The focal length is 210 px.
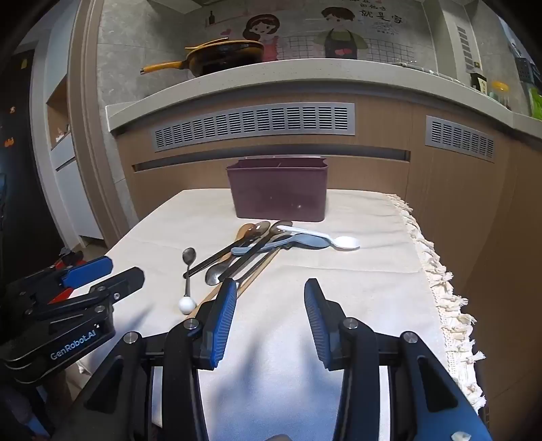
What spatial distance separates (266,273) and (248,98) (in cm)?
42.1

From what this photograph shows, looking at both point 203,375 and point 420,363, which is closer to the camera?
point 420,363

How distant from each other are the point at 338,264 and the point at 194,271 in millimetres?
210

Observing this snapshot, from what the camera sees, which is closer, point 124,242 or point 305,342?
point 305,342

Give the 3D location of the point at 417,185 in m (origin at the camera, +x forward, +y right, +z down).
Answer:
(0.445, 0.396, -0.121)

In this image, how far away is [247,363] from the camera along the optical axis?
0.569ft

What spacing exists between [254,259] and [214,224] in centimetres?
14.6

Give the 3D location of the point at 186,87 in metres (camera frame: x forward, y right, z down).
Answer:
(0.426, -0.221, -0.378)

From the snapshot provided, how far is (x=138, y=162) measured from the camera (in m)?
0.611

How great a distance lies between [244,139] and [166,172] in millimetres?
294

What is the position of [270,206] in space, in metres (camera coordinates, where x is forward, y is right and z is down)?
(0.393, 0.003, -0.045)

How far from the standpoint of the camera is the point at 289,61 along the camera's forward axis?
1.156 feet

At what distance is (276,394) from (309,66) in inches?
21.80

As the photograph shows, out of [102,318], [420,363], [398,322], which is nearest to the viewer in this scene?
[420,363]

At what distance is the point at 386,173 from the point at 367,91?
21.2 cm

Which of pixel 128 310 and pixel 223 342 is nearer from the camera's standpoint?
pixel 223 342

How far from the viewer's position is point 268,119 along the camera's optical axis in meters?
0.463

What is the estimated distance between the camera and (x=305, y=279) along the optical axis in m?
0.266

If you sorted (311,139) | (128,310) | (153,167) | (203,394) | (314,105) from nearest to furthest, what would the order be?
(203,394) → (128,310) → (314,105) → (311,139) → (153,167)

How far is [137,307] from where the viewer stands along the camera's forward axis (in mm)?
235

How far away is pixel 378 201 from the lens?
17.16 inches

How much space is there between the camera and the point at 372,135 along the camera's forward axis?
42.0cm

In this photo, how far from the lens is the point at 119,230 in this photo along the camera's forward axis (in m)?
0.650
